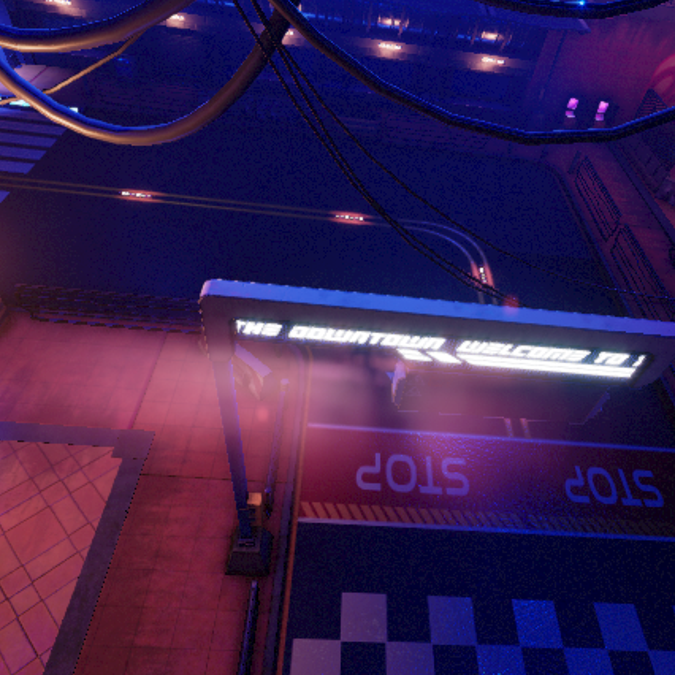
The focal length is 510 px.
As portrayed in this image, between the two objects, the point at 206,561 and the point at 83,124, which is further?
the point at 206,561

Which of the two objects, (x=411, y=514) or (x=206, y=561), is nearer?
(x=206, y=561)

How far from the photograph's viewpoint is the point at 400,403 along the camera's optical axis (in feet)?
20.9

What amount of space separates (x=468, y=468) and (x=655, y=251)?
1379cm

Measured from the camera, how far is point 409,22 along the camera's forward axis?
24.5 meters

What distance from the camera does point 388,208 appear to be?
20777mm

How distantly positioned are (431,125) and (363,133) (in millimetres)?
3221

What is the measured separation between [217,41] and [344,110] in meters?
7.09

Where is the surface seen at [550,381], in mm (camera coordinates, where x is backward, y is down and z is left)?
(-5996, 540, -2609)

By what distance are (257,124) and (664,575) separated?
23.3 metres

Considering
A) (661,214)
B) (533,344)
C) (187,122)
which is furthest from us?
(661,214)

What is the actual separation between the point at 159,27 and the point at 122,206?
11831mm

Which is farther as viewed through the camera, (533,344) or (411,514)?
(411,514)

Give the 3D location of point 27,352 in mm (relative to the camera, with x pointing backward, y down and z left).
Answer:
(-13960, 448, 8125)

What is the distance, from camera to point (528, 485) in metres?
12.3

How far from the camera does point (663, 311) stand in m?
17.2

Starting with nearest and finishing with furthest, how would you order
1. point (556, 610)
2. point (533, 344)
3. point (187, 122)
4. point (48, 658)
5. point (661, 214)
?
point (533, 344) < point (187, 122) < point (48, 658) < point (556, 610) < point (661, 214)

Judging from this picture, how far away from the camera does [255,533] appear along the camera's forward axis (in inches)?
391

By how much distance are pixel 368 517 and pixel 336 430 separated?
98.1 inches

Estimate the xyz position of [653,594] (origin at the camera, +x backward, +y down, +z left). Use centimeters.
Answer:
(-1053, 574, -706)

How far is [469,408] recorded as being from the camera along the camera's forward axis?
639 cm

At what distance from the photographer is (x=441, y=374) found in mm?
5961

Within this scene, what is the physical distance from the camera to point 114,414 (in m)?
12.8
